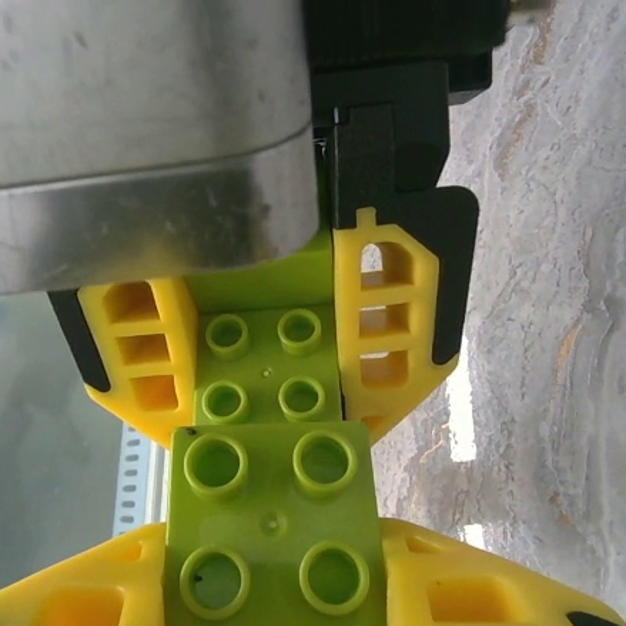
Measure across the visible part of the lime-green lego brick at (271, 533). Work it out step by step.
Real span ≈ 3.1 cm
Edges: (167, 537), (379, 530)
Span in pixels = √((379 - 167)² + (537 - 530)²) = 212 px
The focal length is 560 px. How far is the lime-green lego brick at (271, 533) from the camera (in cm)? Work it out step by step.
Distance = focal length · real span / span in pixels = 560 · 3.1 / 212 = 8.2 cm
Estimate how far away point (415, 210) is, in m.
0.10
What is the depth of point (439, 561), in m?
0.08
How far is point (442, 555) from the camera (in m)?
0.08
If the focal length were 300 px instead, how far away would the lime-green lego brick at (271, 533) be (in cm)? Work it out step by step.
Distance = focal length · real span / span in pixels = 300 · 3.1 / 212 = 4.4 cm
